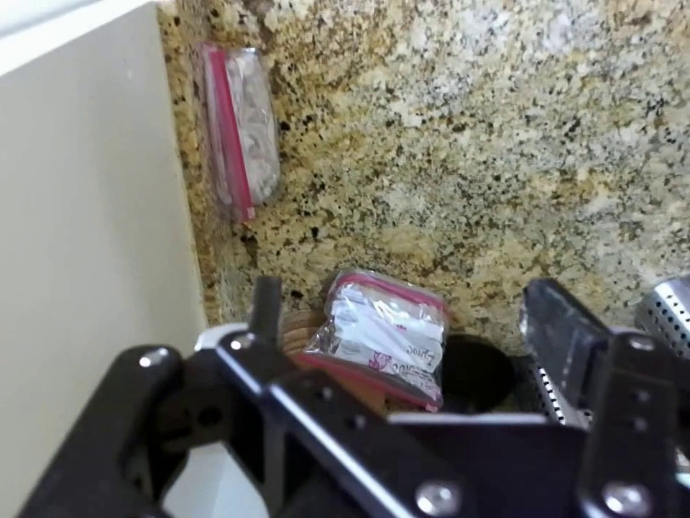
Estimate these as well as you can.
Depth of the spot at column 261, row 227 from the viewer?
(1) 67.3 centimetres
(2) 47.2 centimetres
(1)

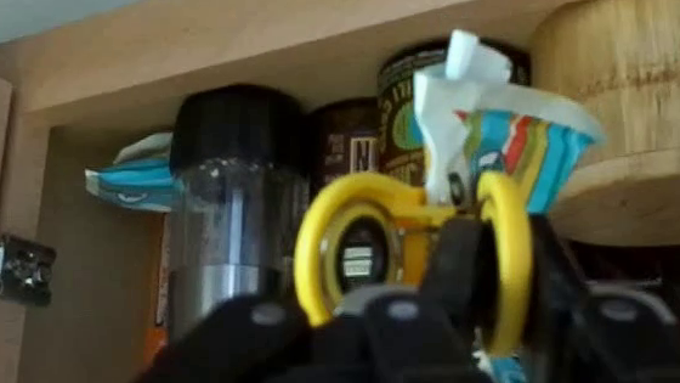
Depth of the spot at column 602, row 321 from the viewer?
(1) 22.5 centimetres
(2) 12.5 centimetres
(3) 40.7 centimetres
(2)

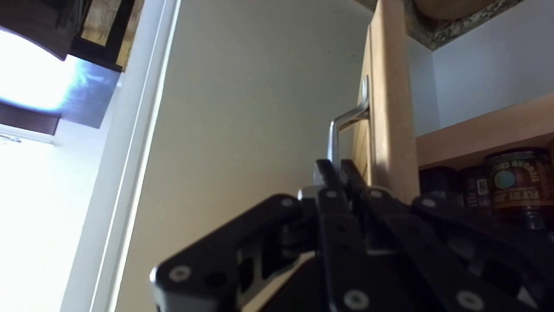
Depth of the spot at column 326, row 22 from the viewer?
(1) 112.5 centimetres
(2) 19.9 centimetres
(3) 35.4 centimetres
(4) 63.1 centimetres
(4)

